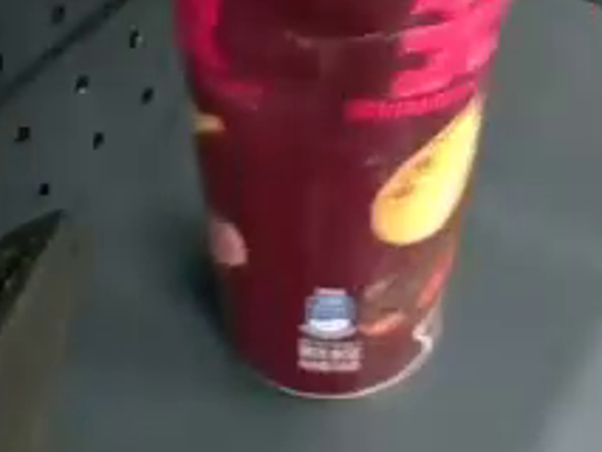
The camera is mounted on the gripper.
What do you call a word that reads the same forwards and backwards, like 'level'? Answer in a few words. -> A palindrome
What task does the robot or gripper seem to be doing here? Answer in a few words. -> Reaching for a can-shaped container
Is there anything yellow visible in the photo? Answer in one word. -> Yes
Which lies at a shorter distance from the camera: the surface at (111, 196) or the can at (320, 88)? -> the can at (320, 88)
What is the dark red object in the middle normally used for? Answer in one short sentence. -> It is normally used to hold food or drink.
